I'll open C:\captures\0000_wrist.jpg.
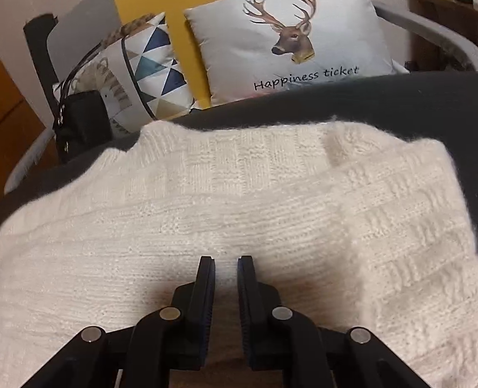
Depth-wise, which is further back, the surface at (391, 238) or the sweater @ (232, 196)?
The sweater @ (232, 196)

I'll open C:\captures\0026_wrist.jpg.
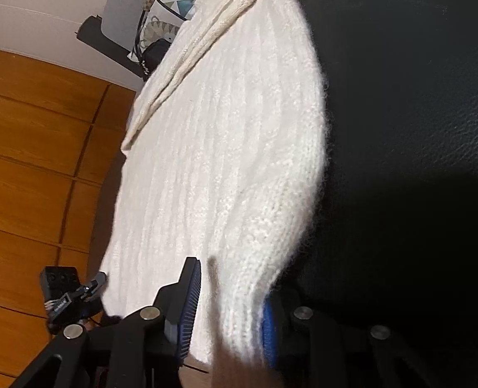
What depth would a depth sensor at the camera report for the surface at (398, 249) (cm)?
8.4cm

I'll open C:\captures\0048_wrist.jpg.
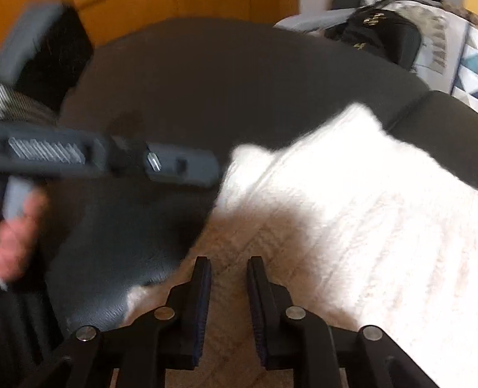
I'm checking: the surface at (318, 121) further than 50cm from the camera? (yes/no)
No

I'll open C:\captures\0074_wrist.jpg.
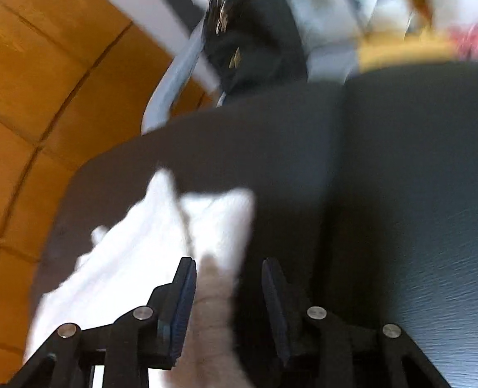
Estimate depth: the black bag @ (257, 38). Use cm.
47.4cm

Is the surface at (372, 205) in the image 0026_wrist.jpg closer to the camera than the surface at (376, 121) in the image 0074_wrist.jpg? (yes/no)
Yes

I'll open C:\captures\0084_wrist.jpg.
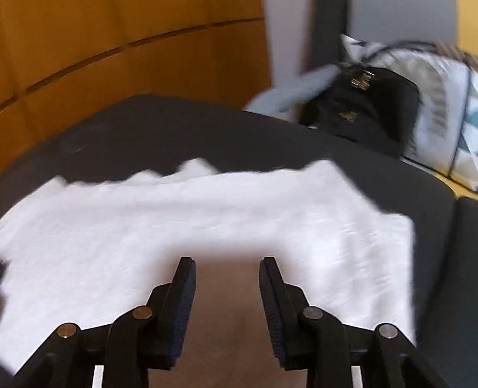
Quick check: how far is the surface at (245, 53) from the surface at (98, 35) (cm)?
65.6cm

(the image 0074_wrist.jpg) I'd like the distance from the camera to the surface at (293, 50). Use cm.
43.3cm

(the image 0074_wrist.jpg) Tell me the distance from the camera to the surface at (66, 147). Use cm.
72.9cm

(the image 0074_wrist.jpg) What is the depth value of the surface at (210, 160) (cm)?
24.4cm

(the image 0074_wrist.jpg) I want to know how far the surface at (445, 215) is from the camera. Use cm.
10.0cm

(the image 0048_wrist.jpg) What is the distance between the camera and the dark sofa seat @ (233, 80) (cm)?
31.4cm

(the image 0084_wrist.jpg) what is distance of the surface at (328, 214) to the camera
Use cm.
19.5cm

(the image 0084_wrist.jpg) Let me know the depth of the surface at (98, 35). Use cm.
57.2cm

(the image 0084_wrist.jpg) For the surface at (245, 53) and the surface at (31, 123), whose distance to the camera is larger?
The surface at (245, 53)

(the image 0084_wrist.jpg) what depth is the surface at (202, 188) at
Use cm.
23.9cm

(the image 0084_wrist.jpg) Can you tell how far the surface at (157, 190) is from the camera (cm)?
24.6cm

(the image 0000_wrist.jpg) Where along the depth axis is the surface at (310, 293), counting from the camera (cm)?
11.3cm

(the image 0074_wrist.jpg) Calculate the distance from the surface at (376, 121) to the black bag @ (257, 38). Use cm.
42.9cm

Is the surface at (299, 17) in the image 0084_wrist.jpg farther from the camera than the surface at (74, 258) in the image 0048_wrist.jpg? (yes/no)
Yes

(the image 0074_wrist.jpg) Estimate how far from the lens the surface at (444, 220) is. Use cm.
10.0cm

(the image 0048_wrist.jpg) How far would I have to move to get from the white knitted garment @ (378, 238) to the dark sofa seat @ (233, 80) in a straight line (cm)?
27.2cm

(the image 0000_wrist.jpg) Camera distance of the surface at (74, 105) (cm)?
56.5cm

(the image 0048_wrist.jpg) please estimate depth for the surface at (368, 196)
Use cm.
13.8cm

